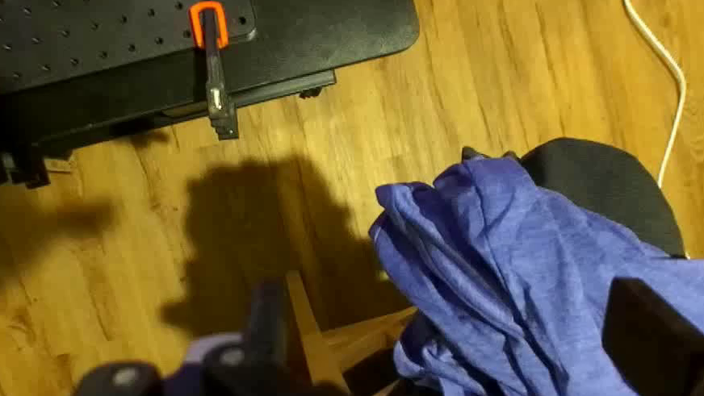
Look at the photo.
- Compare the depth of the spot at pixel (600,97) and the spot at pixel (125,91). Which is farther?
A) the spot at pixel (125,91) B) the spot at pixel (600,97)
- B
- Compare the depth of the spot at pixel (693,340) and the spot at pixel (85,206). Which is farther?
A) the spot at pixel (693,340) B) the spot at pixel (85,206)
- B
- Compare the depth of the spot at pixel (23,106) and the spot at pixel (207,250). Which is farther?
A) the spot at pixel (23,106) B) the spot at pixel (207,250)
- B
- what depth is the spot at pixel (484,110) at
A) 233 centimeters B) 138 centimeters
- B
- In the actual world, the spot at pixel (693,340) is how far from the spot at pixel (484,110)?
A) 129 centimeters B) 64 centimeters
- A
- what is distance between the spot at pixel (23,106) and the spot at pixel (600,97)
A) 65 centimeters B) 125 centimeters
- B
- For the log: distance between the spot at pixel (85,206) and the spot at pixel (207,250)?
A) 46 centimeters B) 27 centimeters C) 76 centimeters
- B
